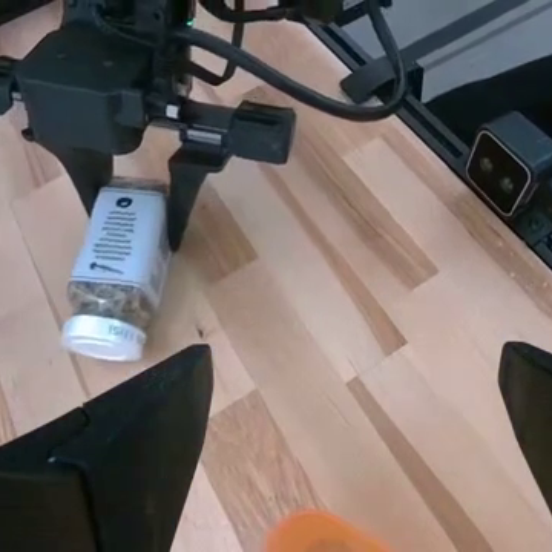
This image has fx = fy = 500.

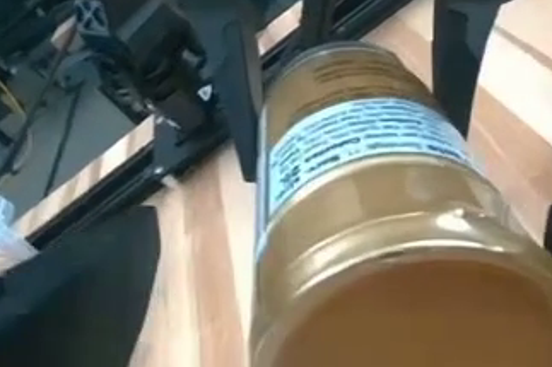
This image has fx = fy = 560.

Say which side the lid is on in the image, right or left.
right
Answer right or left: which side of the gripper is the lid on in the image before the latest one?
left
